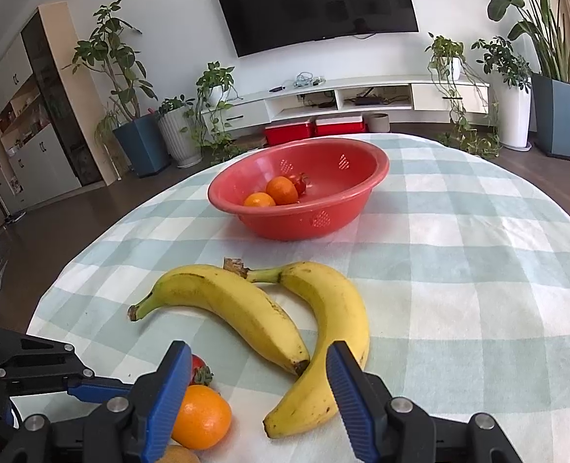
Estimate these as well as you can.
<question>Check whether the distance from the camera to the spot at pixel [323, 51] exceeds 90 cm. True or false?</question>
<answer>true</answer>
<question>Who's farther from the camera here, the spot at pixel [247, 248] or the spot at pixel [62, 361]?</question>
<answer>spot at pixel [247, 248]</answer>
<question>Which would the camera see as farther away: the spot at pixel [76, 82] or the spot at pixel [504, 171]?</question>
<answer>spot at pixel [76, 82]</answer>
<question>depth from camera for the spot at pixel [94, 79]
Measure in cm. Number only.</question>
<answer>238.1</answer>
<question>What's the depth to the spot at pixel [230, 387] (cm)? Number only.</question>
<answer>17.3</answer>
